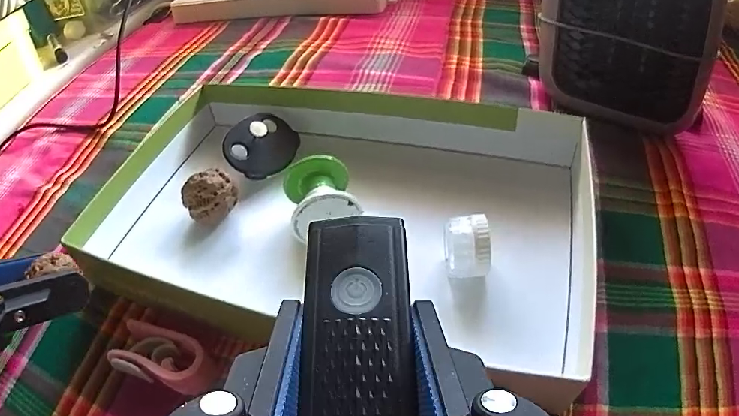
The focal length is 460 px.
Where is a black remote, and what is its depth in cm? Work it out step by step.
Pixel: (358, 333)
Edges: (302, 338), (414, 342)
Apparent span = √((414 - 302)² + (342 - 338)²) = 112 px
True span ≈ 2.7 cm
Distance = focal length · true span / apparent span = 460 · 2.7 / 112 = 11.1 cm
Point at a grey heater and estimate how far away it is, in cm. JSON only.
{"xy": [629, 25], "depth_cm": 21.8}
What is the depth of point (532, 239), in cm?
21.1
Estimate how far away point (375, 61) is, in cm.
35.3
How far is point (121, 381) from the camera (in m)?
0.182
